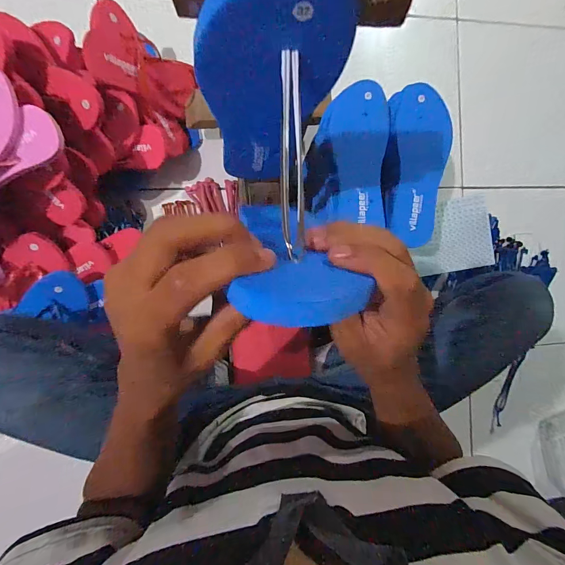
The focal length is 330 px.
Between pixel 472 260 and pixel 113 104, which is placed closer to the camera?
pixel 113 104

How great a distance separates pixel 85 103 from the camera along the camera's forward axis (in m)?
0.526

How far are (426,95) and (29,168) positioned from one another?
578 mm

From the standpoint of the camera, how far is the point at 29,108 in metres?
0.440

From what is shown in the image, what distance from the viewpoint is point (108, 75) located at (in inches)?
20.90

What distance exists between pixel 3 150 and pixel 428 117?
1.955 ft

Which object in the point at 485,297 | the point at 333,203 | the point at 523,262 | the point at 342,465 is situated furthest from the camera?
the point at 523,262

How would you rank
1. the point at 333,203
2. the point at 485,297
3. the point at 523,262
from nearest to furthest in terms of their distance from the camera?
the point at 333,203, the point at 485,297, the point at 523,262

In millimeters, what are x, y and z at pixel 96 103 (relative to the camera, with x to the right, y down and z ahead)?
(-293, -286, 536)

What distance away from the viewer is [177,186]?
0.685m

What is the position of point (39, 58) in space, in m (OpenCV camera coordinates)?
(-0.365, -0.340, 0.513)

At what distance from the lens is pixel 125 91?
1.810ft

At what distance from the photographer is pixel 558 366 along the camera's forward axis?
771mm

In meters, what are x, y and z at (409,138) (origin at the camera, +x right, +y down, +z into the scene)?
(0.194, -0.218, 0.486)

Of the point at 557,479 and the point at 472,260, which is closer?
the point at 472,260

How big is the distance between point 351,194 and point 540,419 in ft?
2.585

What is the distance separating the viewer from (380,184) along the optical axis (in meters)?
0.491

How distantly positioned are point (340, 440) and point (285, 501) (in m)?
0.104

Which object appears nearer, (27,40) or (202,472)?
(202,472)

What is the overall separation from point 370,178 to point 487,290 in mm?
388

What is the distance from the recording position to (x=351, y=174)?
1.596 feet

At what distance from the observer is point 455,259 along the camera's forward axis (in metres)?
0.701

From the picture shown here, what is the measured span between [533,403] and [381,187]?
2.401 ft
